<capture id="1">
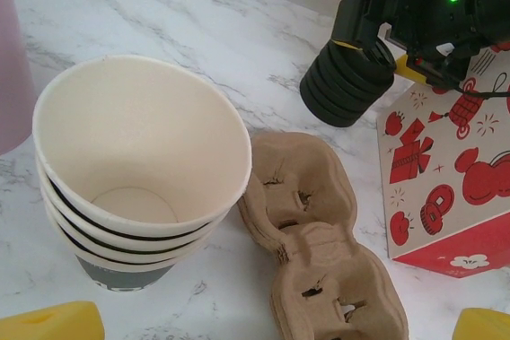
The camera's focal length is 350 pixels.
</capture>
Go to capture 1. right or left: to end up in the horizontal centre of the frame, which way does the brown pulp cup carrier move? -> left
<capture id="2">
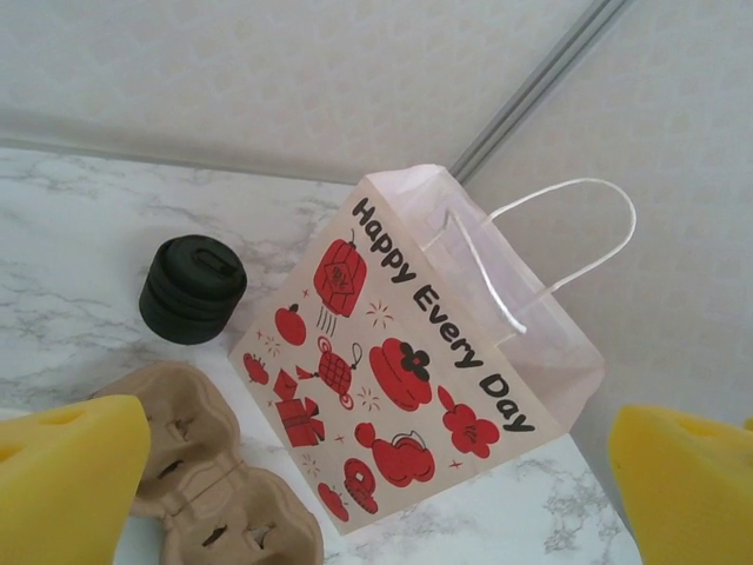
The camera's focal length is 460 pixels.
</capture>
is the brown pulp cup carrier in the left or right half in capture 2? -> left
